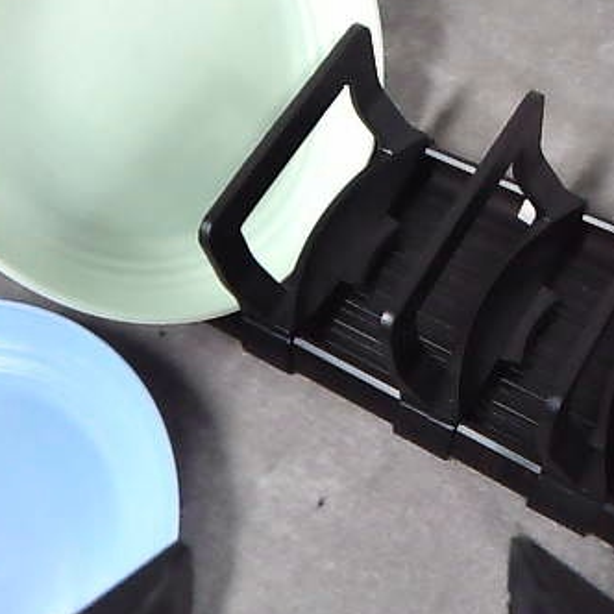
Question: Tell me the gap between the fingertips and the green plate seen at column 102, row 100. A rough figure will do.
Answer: 24 centimeters away.

